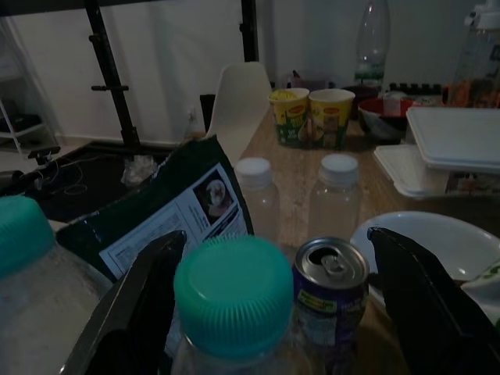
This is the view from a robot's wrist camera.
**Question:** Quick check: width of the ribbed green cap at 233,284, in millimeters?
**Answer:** 28 mm

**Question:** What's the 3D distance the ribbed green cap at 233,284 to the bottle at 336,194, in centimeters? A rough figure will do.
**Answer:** 25 cm

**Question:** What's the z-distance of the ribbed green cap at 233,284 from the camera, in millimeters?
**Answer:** 75 mm

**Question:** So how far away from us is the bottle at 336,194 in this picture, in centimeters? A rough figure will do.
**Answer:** 31 cm

